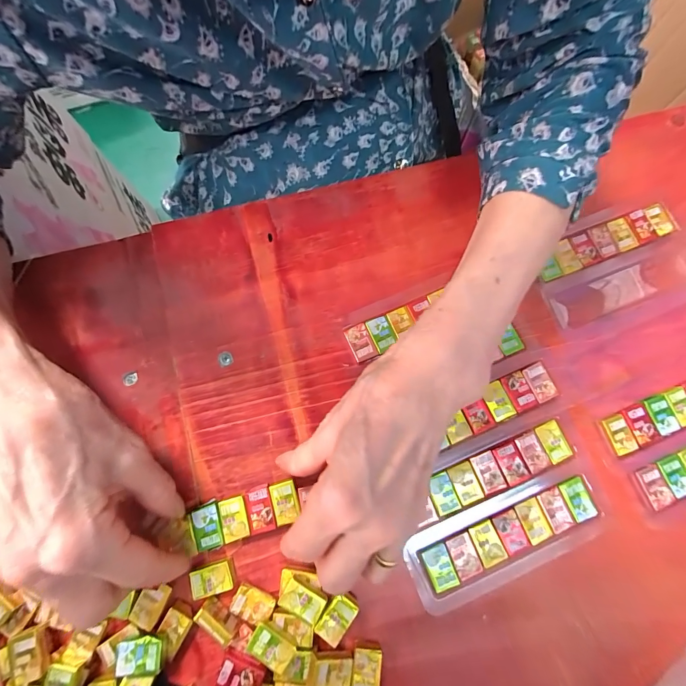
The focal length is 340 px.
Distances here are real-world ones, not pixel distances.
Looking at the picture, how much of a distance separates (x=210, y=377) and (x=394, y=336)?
0.135m

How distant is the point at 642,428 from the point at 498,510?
0.117 m

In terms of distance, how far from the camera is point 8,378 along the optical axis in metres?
0.155

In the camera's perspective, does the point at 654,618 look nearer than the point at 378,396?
No

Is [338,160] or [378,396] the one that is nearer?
[378,396]

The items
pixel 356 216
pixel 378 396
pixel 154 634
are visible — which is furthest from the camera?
pixel 356 216

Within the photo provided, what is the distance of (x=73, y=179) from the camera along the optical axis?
538mm

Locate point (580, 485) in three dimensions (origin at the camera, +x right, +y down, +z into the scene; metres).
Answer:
(0.159, 0.095, 0.230)

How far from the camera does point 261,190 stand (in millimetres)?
290

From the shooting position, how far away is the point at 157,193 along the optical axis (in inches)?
43.65

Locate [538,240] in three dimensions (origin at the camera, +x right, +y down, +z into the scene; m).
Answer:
(0.106, -0.055, 0.186)

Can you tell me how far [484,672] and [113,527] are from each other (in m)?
0.234

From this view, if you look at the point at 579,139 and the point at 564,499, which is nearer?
the point at 579,139

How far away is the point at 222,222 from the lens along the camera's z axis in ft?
0.888

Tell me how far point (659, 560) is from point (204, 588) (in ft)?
0.974

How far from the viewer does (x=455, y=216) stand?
0.278 meters

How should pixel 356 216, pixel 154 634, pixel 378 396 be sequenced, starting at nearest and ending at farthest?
pixel 378 396 < pixel 154 634 < pixel 356 216

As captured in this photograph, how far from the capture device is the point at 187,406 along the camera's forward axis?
0.791 ft

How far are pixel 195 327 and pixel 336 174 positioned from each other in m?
0.169

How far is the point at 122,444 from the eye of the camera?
0.576ft

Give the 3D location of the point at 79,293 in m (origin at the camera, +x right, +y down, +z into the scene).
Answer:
(-0.197, -0.037, 0.257)

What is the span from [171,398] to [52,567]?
0.377ft

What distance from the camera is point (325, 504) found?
0.495ft
